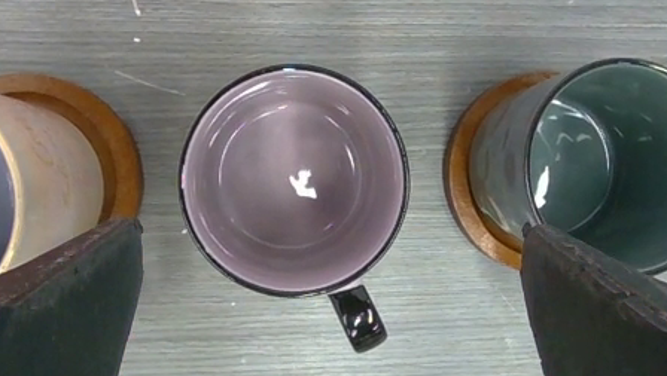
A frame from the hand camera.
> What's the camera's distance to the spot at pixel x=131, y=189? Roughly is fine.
Around 321mm.
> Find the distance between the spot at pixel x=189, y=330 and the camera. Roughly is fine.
The camera is 337mm from the spot at pixel x=189, y=330.
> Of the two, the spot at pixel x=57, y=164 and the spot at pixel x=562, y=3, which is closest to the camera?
The spot at pixel x=57, y=164.
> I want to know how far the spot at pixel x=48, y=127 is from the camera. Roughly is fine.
Somewhere near 258mm.
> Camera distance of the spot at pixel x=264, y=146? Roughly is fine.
The depth is 336mm.
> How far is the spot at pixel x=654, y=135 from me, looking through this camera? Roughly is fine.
Depth: 304mm.
